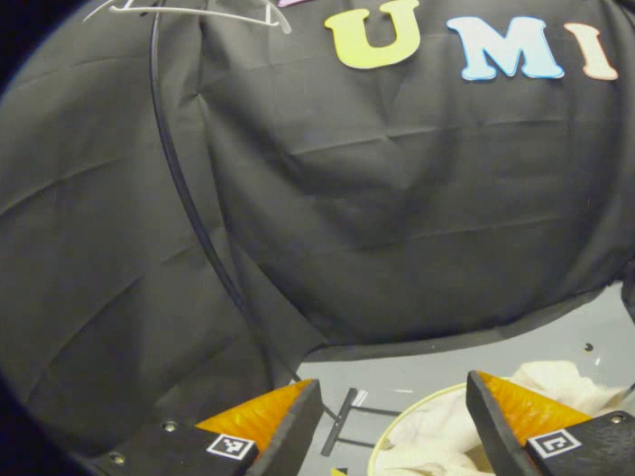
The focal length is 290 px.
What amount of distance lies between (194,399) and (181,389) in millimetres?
73

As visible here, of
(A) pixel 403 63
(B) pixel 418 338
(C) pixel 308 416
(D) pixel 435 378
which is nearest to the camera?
(C) pixel 308 416

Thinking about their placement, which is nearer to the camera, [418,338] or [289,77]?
[289,77]

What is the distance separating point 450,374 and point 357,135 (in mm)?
934

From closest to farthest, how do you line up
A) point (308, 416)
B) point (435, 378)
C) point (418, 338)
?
point (308, 416)
point (435, 378)
point (418, 338)

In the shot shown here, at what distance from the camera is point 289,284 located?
1.086 meters

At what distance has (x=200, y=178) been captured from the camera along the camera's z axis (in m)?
0.952

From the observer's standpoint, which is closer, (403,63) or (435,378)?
(403,63)

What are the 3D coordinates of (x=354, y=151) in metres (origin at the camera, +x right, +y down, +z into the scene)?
(0.099, -0.285, 0.794)

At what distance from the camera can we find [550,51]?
0.479 meters

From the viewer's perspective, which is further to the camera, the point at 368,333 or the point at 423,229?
the point at 368,333

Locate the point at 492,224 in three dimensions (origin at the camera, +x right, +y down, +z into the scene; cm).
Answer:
(53.3, -5.0, 77.0)

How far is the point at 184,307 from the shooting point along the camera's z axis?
0.857 m

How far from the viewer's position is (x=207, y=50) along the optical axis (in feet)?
2.683

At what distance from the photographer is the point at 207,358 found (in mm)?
879

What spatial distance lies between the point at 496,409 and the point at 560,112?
0.952 metres

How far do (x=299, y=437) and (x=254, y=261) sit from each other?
1.008 meters

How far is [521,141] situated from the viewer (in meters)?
0.639

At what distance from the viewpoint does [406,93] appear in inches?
27.28

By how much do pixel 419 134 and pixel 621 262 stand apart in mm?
1022

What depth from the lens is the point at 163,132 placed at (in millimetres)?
357

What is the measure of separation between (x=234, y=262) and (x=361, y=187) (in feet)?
1.832

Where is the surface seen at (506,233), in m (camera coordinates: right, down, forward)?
(0.592, -0.015, 0.770)
